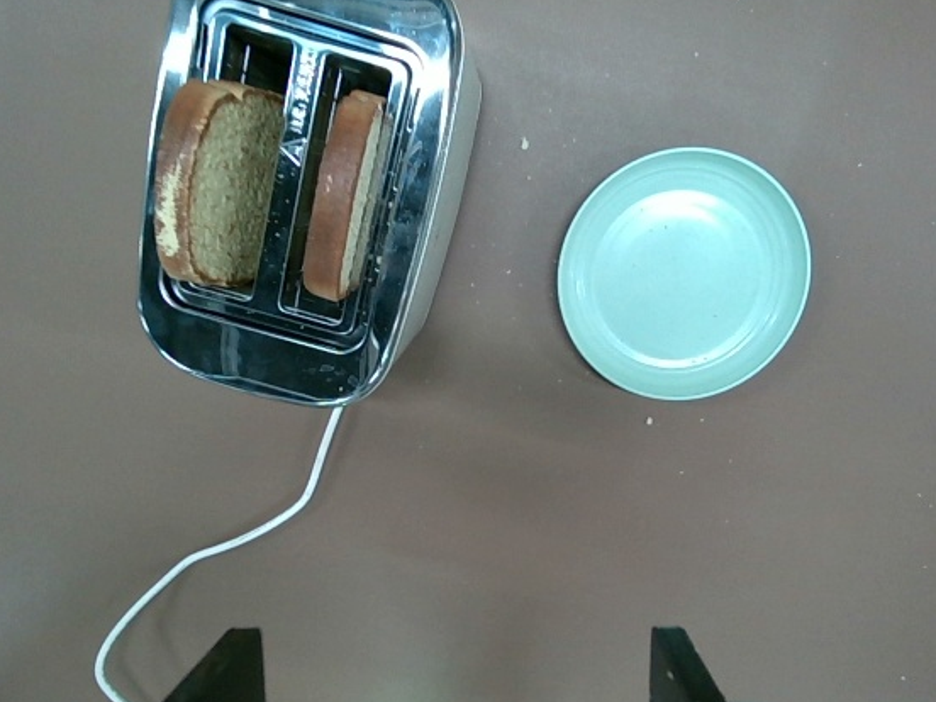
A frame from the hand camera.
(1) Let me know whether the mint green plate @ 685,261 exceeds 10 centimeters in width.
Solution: yes
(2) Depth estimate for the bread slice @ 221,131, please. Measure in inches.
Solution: about 13 inches
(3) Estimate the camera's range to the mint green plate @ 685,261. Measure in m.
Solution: about 0.53 meters
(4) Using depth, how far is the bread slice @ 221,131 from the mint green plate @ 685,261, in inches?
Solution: about 14 inches
